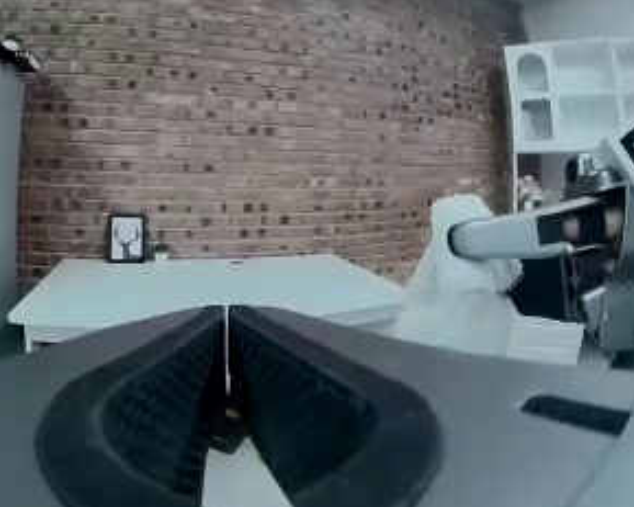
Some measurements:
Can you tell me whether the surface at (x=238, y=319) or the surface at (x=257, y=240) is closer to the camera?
surface at (x=238, y=319)
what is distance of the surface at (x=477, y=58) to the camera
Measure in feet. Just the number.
6.8
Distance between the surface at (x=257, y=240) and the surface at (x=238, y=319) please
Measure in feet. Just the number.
4.8
